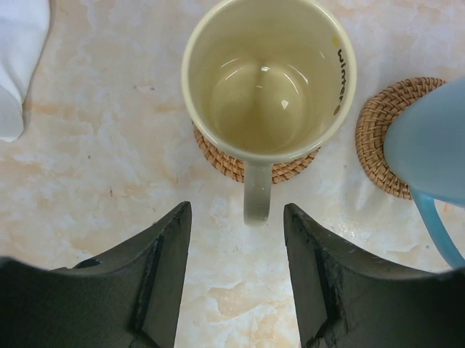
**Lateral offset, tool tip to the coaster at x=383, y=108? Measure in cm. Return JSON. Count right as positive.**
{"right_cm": 11.4}

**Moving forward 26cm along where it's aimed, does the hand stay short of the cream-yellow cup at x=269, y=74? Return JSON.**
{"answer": false}

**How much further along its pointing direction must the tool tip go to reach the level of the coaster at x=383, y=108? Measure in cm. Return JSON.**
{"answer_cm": 10.3}

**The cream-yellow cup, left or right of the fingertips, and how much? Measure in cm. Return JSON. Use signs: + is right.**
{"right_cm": 2.2}

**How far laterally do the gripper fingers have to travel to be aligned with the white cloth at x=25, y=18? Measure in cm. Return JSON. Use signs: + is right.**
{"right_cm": -16.6}

